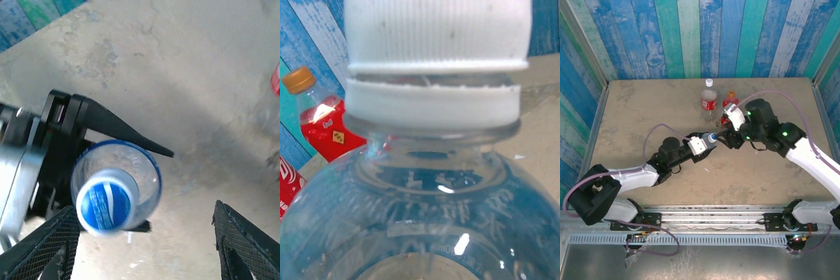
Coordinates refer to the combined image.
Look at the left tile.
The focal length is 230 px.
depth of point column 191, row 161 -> Around 36.9 cm.
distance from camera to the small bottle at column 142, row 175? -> About 14.7 cm.
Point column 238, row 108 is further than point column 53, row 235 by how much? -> The gap is 32.5 cm.
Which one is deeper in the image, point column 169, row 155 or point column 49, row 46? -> point column 49, row 46
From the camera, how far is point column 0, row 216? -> 10.3 cm or so.
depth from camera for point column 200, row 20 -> Depth: 50.5 cm.
